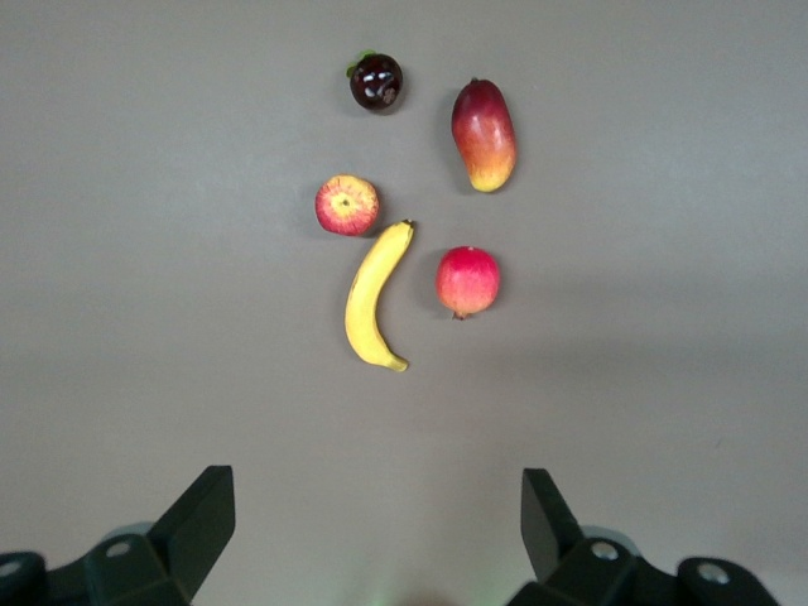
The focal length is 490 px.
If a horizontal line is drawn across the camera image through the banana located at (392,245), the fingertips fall below it.
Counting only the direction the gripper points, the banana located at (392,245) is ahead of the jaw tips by 43 centimetres.
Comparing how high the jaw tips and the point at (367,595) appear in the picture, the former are higher.
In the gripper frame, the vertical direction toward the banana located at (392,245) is up.
